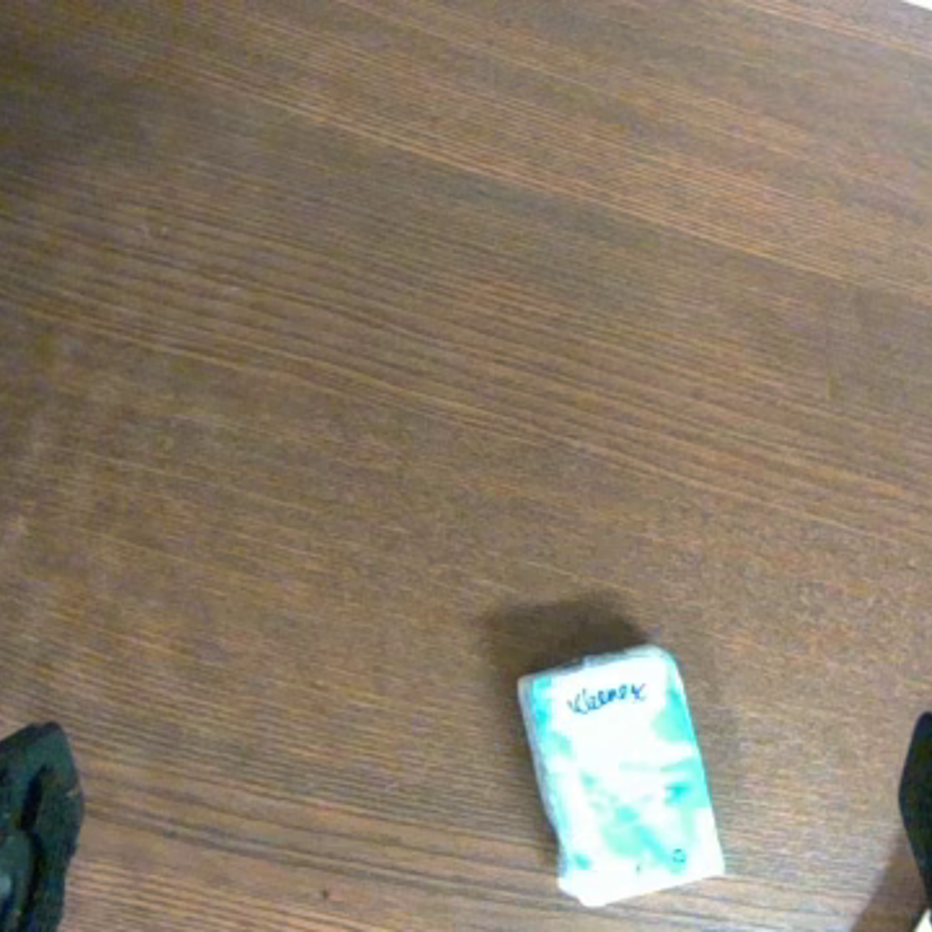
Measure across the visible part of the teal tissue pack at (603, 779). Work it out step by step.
Real size ≈ 5.3 cm
Endpoints: (543, 793), (700, 759)
Size in pixels = √((700 - 543)² + (793 - 759)²) = 161 px
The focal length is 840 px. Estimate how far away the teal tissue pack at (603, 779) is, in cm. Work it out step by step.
Distance from the camera = focal length × real size / size in pixels = 840 × 5.3 / 161 = 27.7 cm
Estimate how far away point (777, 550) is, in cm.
32.8
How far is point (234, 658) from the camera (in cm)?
29.5
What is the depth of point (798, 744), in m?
0.31
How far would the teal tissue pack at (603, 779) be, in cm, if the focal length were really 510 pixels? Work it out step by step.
Distance from the camera = focal length × real size / size in pixels = 510 × 5.3 / 161 = 16.8 cm
